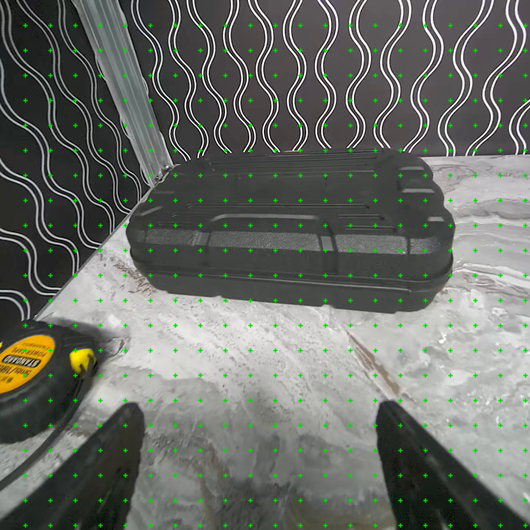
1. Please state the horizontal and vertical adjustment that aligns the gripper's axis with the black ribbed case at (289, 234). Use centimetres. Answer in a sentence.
1.9 cm to the right and 0.6 cm up should do it.
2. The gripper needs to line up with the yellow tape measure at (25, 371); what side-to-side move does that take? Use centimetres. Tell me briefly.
14.9 cm to the left.
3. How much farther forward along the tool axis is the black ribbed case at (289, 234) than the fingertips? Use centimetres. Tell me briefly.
12.2 cm from the fingertips.
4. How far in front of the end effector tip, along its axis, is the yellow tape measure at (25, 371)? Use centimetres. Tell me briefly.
The yellow tape measure at (25, 371) is 7.3 cm ahead.
